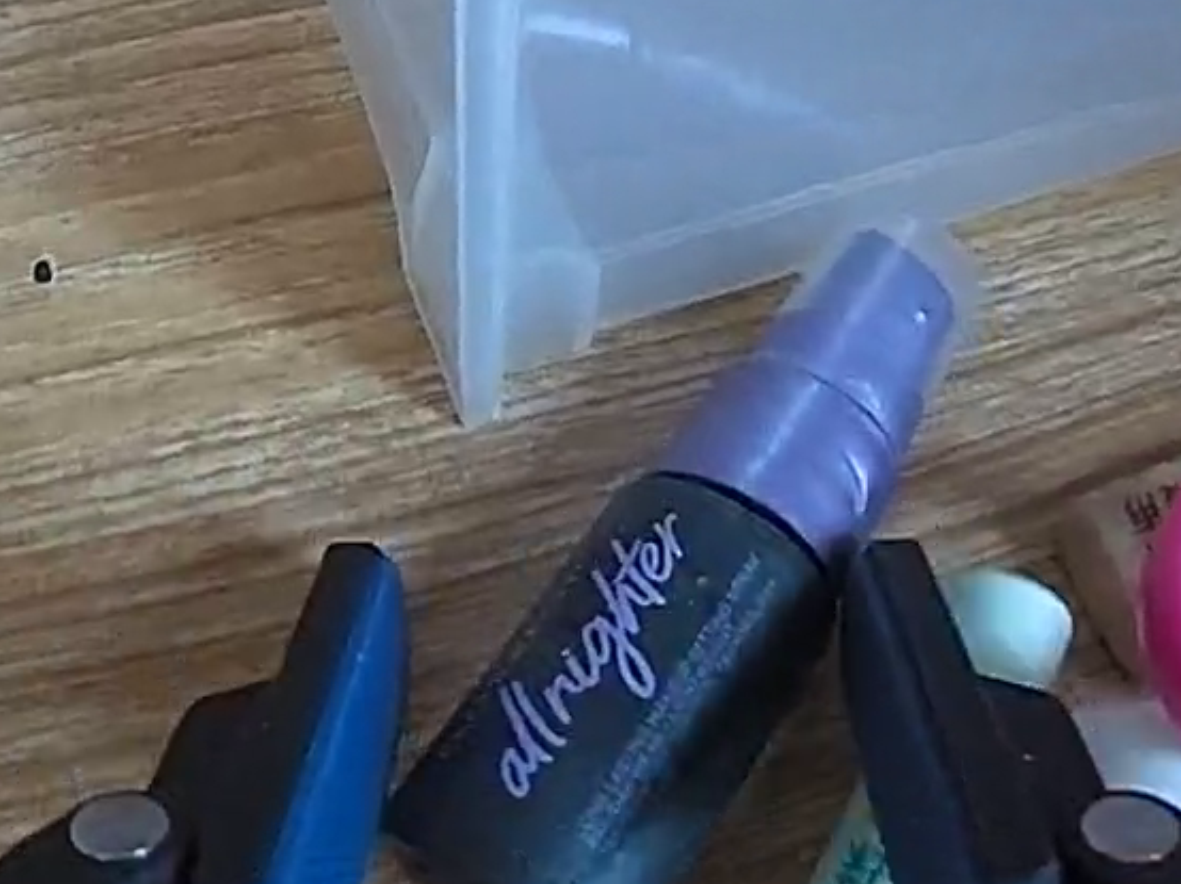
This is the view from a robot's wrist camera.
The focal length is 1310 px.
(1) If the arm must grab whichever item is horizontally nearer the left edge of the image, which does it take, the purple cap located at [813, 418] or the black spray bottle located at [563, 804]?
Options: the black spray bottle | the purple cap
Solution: the black spray bottle
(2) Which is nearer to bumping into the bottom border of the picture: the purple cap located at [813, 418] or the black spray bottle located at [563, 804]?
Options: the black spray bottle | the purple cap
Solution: the black spray bottle
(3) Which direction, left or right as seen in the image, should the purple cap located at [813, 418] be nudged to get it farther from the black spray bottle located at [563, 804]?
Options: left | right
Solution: right
